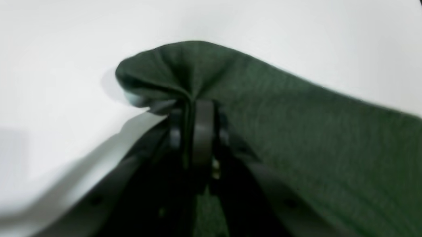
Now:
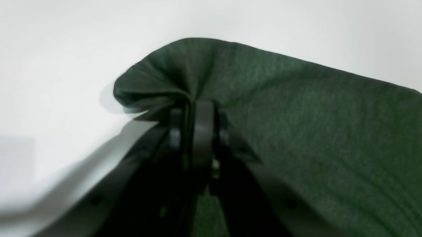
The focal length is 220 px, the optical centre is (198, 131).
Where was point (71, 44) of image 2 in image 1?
[80, 68]
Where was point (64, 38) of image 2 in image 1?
[74, 62]
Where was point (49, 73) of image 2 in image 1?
[57, 98]
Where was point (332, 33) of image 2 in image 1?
[344, 57]
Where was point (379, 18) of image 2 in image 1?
[390, 42]
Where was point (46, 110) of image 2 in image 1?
[52, 137]
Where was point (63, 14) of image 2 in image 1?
[74, 37]
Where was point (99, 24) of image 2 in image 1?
[110, 48]
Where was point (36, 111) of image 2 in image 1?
[43, 138]
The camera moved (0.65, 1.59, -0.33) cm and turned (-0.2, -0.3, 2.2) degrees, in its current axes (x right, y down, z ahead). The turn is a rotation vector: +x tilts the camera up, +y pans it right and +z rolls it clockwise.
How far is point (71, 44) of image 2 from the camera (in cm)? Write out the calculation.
Match in image 1: (80, 68)
Lens distortion: small
With the camera's turn undone = (80, 68) rotated by (0.2, 0.3, -2.2) degrees = (79, 72)
Shift in y = 72 - 44 = 28 px
Pixels from centre = 72 - 131 = -59 px
Depth = (focal length * move down - pixels from centre * move ahead) / shift = (220 * 1.59 - (-59) * (-0.33)) / 28 = (349.8 - 19.47) / 28 = 330.33 / 28 = 11.8 cm
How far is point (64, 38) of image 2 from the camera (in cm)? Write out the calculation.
Match in image 1: (74, 62)
Lens distortion: small
With the camera's turn undone = (74, 62) rotated by (0.2, 0.3, -2.2) degrees = (73, 66)
Shift in y = 66 - 38 = 28 px
Pixels from centre = 66 - 131 = -65 px
Depth = (focal length * move down - pixels from centre * move ahead) / shift = (220 * 1.59 - (-65) * (-0.33)) / 28 = (349.8 - 21.45) / 28 = 328.35 / 28 = 11.7 cm
